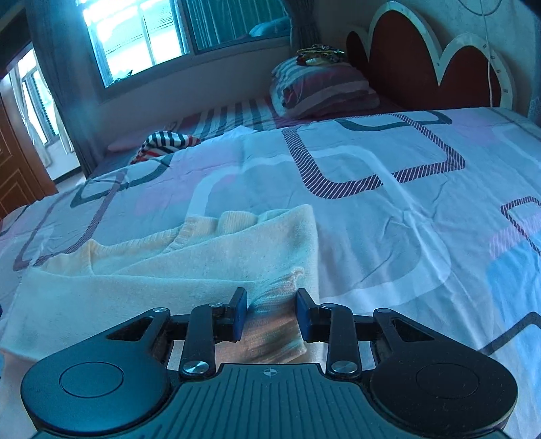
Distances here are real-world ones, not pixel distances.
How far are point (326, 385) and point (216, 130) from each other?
4.723ft

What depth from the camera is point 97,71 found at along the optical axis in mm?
1385

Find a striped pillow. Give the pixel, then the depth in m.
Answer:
(321, 87), 1.108 m

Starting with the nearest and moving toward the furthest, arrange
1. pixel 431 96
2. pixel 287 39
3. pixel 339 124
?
pixel 339 124, pixel 431 96, pixel 287 39

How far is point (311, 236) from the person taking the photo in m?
0.217

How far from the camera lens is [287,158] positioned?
1.153 ft

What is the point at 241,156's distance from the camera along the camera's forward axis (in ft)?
1.253

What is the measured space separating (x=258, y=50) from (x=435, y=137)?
1.721 metres

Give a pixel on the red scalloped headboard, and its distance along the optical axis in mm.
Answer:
(406, 63), 925 mm

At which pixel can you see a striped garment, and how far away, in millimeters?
[165, 143], 874 millimeters

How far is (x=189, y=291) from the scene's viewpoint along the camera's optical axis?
189 millimetres

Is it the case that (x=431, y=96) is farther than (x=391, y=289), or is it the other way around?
(x=431, y=96)

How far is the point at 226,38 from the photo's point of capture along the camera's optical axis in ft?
6.037

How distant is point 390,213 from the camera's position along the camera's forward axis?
0.238 meters

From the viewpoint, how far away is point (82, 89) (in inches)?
54.79

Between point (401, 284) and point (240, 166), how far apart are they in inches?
10.58

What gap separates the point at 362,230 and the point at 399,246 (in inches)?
1.57

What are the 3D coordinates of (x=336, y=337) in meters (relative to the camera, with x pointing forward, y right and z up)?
(0.071, 0.020, -0.032)

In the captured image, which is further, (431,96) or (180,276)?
(431,96)

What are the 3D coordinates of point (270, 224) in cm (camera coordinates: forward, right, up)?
(23.5, 0.0, 0.9)
